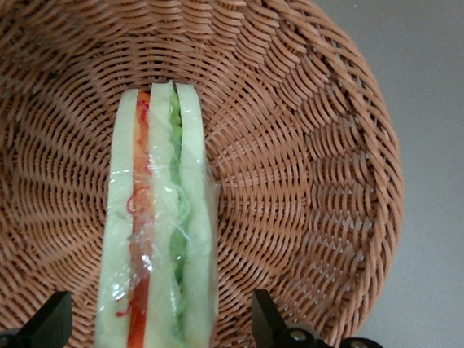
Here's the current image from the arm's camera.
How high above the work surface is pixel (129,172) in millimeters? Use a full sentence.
Measured up from the work surface, pixel (129,172) is at 76 mm.

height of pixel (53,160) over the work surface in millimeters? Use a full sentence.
Relative to the work surface, the height of pixel (53,160) is 15 mm.

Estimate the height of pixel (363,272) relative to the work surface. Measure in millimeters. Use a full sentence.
Relative to the work surface, the height of pixel (363,272) is 56 mm.

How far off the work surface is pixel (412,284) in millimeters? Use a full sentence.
Pixel (412,284) is 0 mm above the work surface.

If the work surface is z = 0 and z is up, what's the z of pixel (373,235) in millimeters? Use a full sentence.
Pixel (373,235) is 53 mm above the work surface.

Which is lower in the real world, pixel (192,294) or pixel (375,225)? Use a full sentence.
The one that's lower is pixel (375,225).

